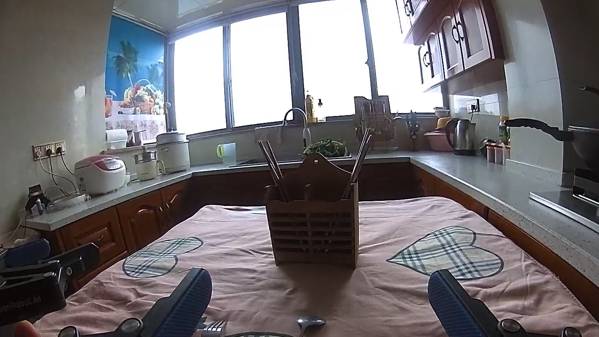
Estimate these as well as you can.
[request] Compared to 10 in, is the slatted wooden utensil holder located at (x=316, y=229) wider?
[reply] no
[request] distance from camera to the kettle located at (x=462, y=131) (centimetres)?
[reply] 140.2 cm
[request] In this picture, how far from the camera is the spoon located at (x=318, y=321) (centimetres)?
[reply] 28.5 cm
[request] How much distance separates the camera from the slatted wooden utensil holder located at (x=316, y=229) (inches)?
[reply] 16.4 in
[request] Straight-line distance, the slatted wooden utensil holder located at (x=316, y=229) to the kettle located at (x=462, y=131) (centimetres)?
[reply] 139.8 cm
